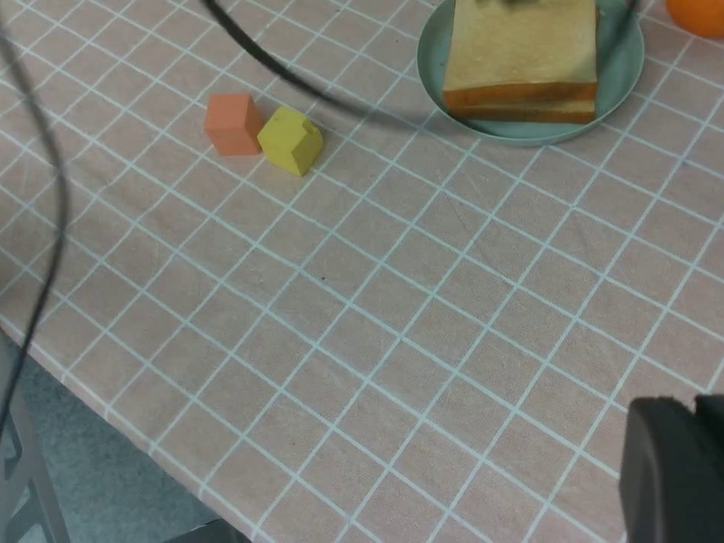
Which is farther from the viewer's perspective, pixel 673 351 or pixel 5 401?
pixel 5 401

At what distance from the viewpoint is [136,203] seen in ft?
1.939

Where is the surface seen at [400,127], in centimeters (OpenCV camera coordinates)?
(3.2, -12.1, 57.9)

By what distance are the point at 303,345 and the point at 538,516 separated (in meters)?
0.202

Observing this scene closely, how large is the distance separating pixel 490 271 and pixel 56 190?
0.379 meters

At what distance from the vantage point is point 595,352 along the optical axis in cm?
46.2

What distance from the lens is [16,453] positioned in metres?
0.583

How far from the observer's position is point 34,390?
1.401m

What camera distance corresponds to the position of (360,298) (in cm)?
51.3

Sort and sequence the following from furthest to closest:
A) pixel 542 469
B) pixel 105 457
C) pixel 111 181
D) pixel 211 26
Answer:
pixel 105 457
pixel 211 26
pixel 111 181
pixel 542 469

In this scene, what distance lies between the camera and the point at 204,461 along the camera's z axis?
0.480 m

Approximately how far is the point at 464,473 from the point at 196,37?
18.72 inches

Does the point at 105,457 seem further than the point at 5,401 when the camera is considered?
Yes

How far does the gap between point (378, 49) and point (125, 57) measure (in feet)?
0.799

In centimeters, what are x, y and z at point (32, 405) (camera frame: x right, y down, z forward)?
(-63.6, 26.1, 137.9)

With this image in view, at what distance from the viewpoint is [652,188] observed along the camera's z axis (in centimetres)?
51.0

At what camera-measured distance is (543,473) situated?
1.422 feet

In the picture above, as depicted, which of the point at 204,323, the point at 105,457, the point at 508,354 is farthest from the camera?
the point at 105,457

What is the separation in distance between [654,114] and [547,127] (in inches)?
3.39

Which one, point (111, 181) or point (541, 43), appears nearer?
point (541, 43)

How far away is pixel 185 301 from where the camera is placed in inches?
21.24

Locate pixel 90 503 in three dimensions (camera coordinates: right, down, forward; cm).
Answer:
(-48.7, 41.9, 127.1)

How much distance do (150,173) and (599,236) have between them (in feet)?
1.233
